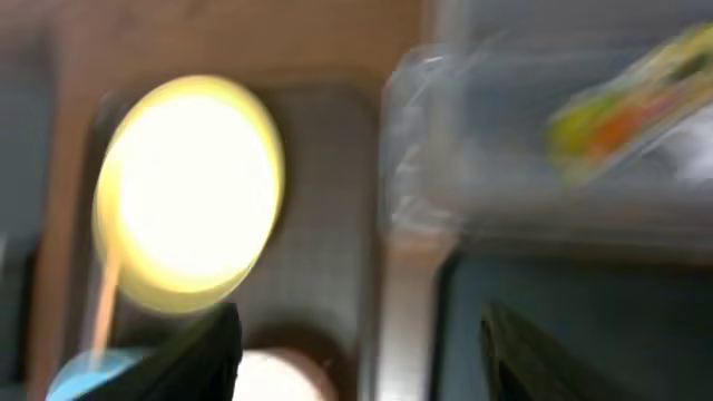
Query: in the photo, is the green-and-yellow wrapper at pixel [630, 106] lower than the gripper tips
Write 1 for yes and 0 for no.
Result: 0
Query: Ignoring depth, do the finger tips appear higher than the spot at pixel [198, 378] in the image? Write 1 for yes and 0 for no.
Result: 1
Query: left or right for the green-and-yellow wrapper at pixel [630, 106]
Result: right
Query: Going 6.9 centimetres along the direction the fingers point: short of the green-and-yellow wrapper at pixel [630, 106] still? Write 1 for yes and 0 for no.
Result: 1
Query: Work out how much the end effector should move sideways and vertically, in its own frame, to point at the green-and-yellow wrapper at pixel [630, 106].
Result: right: 17.5 centimetres, then up: 3.0 centimetres
